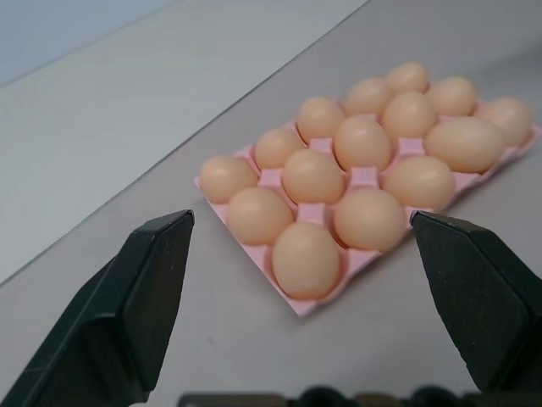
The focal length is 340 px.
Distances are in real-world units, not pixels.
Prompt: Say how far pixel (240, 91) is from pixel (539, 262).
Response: roughly 0.328 meters

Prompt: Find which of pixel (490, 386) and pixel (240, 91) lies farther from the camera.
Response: pixel (240, 91)

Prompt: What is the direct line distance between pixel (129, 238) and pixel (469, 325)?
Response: roughly 0.080 meters

